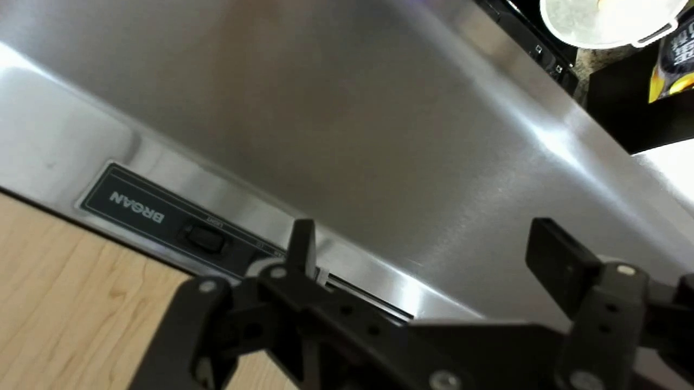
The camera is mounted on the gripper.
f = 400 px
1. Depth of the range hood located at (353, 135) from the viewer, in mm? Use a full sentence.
The range from the camera to the range hood located at (353, 135) is 221 millimetres.
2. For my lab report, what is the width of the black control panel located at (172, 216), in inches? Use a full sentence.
The true width of the black control panel located at (172, 216) is 1.2 inches.
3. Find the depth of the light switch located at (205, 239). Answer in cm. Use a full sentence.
The depth of the light switch located at (205, 239) is 24.1 centimetres.
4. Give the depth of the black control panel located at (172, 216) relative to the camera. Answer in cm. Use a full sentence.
From where the picture was taken, the black control panel located at (172, 216) is about 23.6 centimetres away.
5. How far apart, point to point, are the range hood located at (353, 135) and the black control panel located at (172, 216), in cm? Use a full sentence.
Measured in 3D, the distance from the range hood located at (353, 135) to the black control panel located at (172, 216) is 11.8 centimetres.
